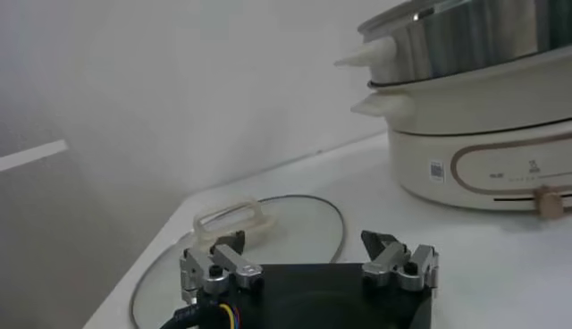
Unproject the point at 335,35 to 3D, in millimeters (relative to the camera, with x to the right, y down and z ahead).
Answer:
(99, -280, 621)

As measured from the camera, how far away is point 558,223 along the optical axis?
255 millimetres

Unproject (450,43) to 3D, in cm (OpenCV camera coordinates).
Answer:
(13.6, -10.5, 24.6)

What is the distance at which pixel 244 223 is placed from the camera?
391 mm

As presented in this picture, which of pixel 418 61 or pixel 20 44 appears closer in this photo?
pixel 418 61

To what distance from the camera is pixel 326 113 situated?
2.217 ft

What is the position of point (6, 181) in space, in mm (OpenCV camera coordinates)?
(-686, 36, 708)

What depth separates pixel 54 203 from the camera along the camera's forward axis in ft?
2.40

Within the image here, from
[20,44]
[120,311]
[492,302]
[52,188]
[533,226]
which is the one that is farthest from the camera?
[52,188]

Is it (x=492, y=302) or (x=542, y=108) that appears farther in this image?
(x=542, y=108)

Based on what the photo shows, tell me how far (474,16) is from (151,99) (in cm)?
62.6

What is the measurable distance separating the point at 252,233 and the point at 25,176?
67.8 centimetres

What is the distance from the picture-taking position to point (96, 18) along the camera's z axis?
600 mm

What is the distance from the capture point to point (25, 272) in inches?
31.09

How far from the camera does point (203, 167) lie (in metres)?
0.71

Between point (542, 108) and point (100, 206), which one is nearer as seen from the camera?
point (542, 108)

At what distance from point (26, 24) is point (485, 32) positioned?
809 millimetres

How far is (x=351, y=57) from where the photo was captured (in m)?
0.32

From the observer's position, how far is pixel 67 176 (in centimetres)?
71.0

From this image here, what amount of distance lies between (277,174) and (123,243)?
469mm

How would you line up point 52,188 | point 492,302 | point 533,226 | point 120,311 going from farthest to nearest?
1. point 52,188
2. point 120,311
3. point 533,226
4. point 492,302

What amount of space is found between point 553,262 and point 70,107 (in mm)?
847

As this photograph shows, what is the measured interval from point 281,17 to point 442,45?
0.44 meters
